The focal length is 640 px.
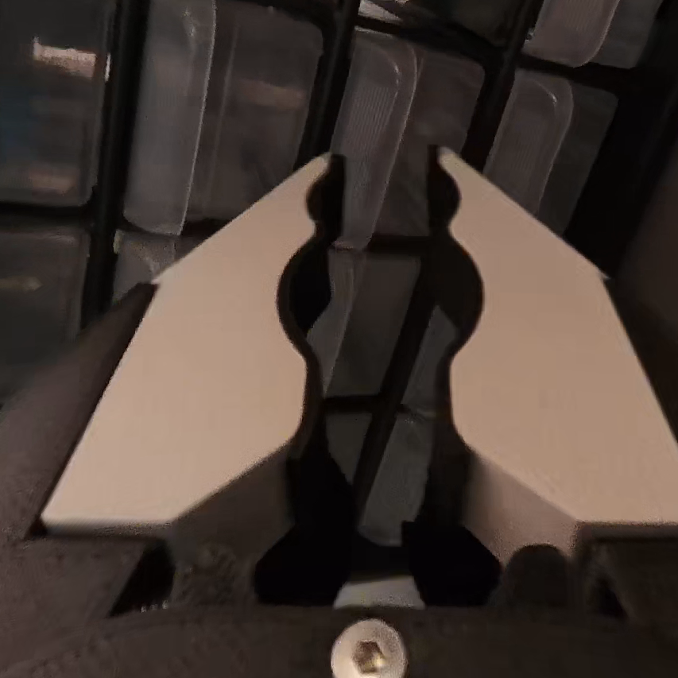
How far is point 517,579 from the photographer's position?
6.3 cm

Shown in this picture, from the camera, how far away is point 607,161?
0.181 m

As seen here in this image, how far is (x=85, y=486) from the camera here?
0.244ft

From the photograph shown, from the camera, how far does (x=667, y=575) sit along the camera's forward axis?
0.063 meters

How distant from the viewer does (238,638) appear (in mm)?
58

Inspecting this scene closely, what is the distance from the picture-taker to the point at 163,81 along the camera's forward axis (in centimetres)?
13.2

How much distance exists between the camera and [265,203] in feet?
0.369
